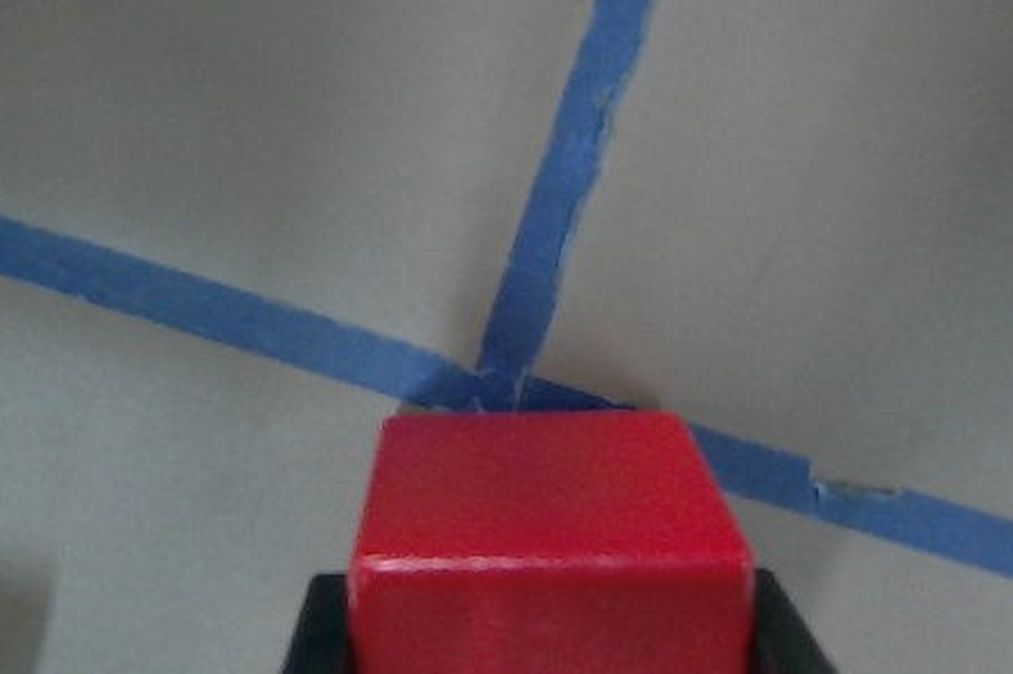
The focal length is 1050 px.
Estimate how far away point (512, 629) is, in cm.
13.0
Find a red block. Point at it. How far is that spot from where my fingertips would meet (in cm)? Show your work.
Where the fingertips would meet: pixel (538, 627), depth: about 16.0 cm
Red block: pixel (555, 564), depth: about 12.9 cm
Ahead = object depth - fingertip depth = 12.9 - 16.0 = -3.1 cm
Right of the fingertips: about 0.0 cm
Down from the fingertips: about -1.9 cm
Total distance = sqrt(ahead^2 + right^2 + down^2) = sqrt((-3.1)^2 + 0.0^2 + (-1.9)^2) = 3.6 cm
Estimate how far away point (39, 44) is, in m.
0.167
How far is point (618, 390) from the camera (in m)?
0.175
